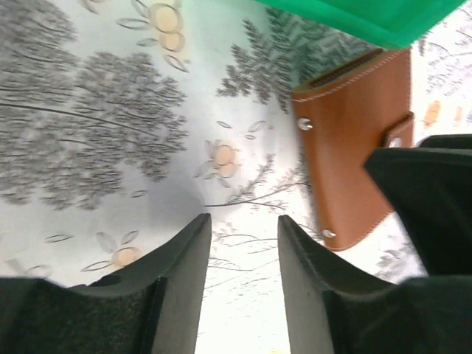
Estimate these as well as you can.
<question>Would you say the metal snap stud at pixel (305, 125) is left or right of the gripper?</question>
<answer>Right</answer>
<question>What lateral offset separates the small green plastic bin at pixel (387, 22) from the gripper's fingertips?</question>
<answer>5.9 cm right</answer>
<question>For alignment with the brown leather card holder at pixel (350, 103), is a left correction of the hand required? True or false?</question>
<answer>False</answer>
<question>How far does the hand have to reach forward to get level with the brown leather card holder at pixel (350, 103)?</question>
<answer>4.7 cm</answer>
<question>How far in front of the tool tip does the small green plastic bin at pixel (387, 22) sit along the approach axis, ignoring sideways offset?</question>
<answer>5.0 cm</answer>
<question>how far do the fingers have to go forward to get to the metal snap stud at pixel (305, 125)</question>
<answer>3.9 cm</answer>
